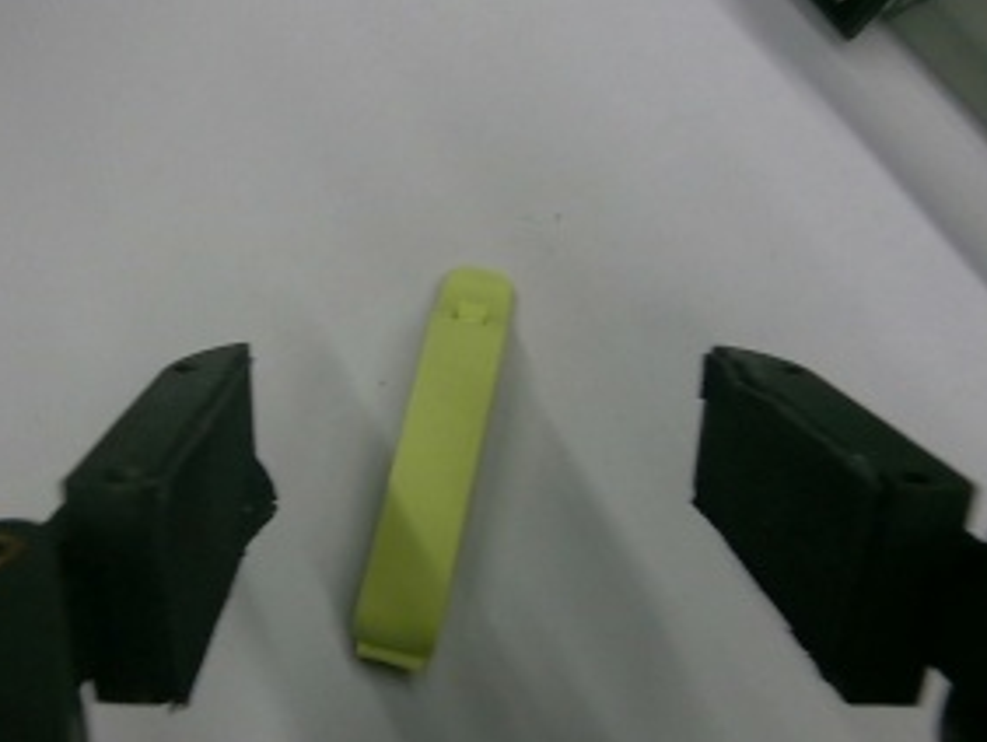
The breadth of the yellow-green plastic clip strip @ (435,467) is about 1.3 centimetres.
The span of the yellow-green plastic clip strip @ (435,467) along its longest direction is 6.9 centimetres.
